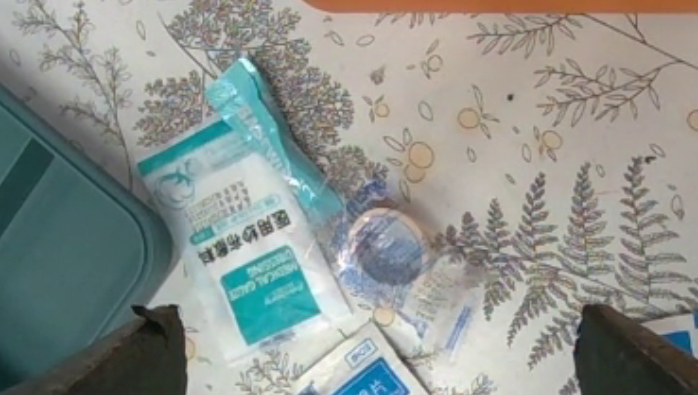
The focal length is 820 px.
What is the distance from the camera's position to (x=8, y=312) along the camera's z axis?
37.4cm

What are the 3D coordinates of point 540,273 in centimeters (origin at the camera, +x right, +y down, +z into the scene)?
(7.6, 3.0, 32.2)

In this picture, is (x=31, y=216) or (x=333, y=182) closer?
(x=333, y=182)

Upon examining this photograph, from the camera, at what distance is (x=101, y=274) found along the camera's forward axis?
36.3 cm

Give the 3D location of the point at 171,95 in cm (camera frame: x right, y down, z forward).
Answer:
(-7.7, -4.4, 35.9)

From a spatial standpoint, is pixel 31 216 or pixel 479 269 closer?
pixel 479 269

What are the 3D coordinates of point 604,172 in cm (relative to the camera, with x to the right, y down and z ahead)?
(10.0, -1.0, 31.7)

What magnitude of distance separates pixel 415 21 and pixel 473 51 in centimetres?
2.7

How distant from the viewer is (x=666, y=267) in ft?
1.019

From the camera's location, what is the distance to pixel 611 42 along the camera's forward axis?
31.7 centimetres

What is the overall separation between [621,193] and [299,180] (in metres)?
0.128

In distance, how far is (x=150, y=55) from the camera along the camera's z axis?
362 mm

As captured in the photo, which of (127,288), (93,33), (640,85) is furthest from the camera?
(93,33)

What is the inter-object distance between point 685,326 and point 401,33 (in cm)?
16.1

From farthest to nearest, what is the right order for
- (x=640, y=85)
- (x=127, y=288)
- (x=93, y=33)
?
(x=93, y=33), (x=127, y=288), (x=640, y=85)

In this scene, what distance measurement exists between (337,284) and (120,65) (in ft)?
0.447

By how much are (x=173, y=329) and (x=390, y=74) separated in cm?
21.4

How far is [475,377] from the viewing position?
0.327 metres

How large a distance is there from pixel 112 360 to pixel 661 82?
0.259 m

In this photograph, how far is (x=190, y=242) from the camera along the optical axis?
35.4 centimetres

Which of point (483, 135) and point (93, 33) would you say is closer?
point (483, 135)

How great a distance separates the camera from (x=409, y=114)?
335 millimetres

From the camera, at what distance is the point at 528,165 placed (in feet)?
1.061
